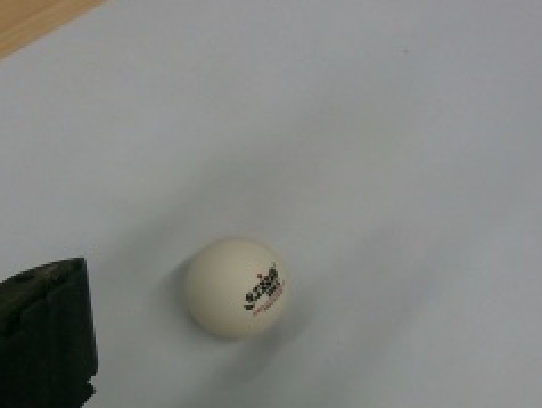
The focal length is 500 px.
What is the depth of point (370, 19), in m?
0.280
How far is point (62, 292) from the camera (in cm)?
7.9
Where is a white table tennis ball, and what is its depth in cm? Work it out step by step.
Position in the image: (235, 292)
Edges: (185, 288), (285, 288)
Apparent size = 285 - 185 = 100 px
Physical size ~ 3.7 cm
Distance = focal length * physical size / apparent size = 500 * 3.7 / 100 = 18.5 cm
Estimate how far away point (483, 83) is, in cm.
27.0
